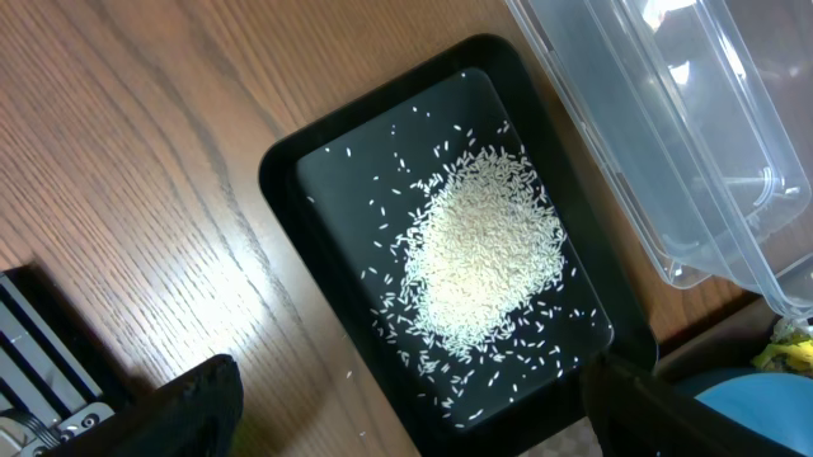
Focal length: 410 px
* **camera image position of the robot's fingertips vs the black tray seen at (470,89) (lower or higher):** lower
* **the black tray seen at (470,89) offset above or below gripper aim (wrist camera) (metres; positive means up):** 0.032
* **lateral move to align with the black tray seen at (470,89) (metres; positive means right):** 0.044
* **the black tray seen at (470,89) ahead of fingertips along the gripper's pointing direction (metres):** 0.243
